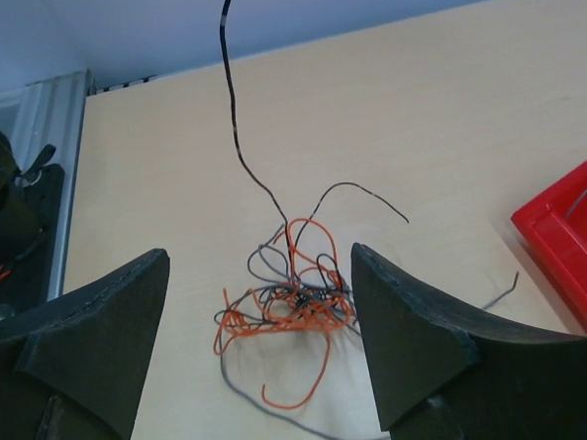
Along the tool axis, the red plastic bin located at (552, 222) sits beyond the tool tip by 9 cm.
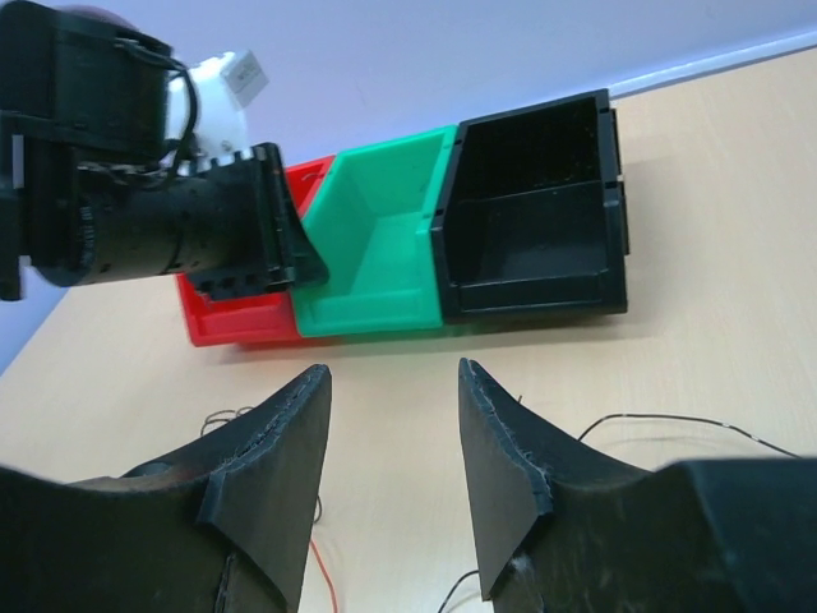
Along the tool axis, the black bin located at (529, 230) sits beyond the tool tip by 25 cm.
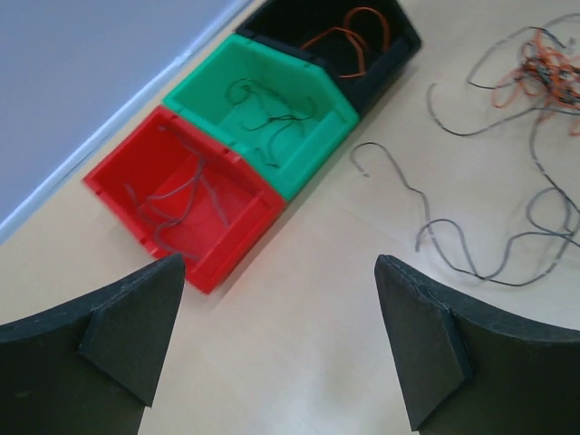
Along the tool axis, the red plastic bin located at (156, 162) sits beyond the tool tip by 24 cm.
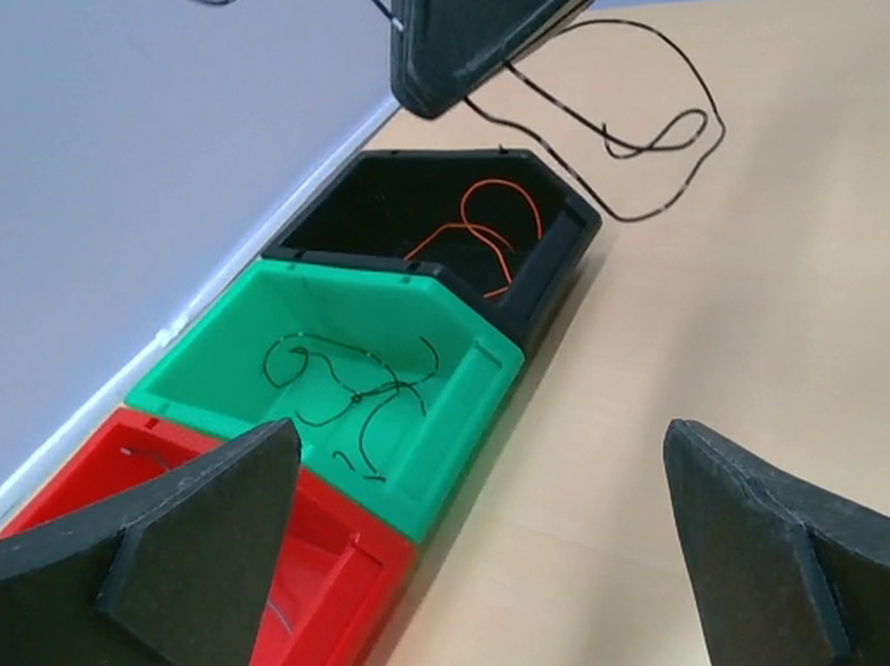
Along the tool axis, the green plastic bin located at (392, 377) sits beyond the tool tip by 18 cm.
